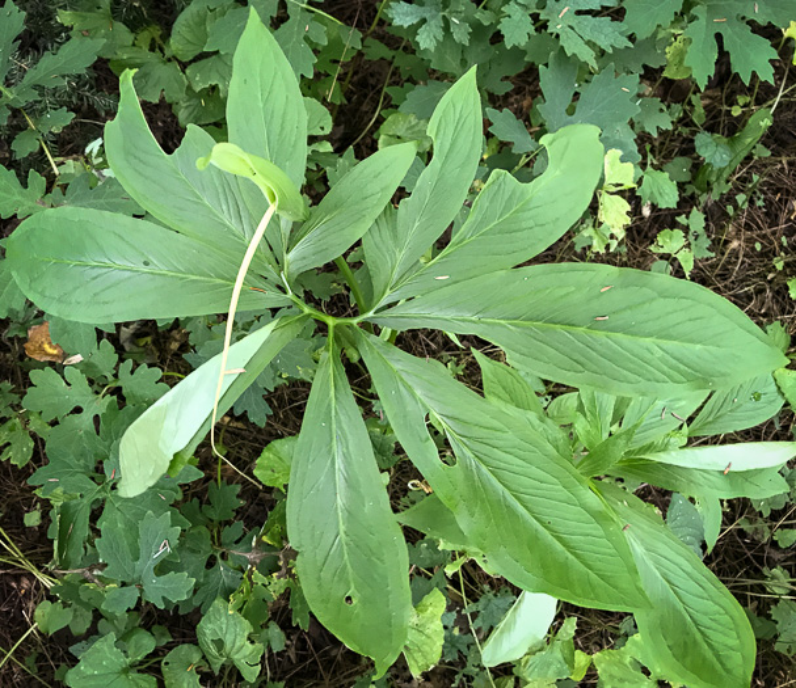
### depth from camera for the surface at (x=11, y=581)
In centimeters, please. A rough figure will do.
51 cm

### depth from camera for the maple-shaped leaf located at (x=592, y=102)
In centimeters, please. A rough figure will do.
47 cm

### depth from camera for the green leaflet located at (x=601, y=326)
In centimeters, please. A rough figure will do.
30 cm

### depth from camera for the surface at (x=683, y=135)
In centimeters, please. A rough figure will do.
59 cm

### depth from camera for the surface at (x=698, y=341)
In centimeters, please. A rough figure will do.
30 cm

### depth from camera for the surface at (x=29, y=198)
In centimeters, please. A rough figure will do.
41 cm

